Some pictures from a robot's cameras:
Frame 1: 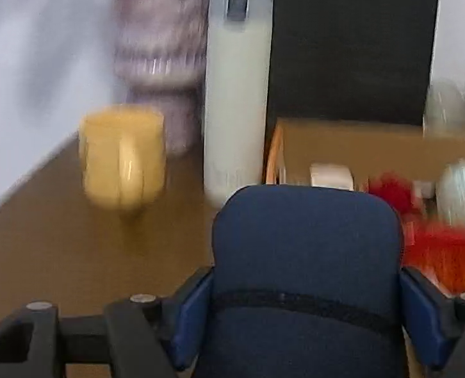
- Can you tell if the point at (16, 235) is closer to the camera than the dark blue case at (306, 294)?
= no
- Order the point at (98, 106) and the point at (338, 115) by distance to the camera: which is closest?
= point at (338, 115)
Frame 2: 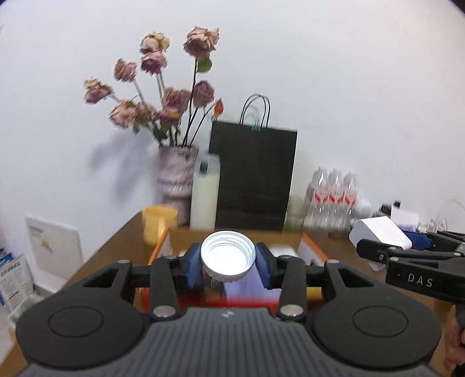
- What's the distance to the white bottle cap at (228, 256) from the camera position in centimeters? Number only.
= 14.2
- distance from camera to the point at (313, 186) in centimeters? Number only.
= 72.2
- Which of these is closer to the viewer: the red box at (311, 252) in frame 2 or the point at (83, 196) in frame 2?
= red box at (311, 252) in frame 2
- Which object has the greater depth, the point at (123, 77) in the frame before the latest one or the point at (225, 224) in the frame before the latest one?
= point at (123, 77) in the frame before the latest one
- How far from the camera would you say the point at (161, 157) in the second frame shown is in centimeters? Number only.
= 61.4
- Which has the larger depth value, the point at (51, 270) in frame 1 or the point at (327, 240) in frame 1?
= point at (51, 270) in frame 1
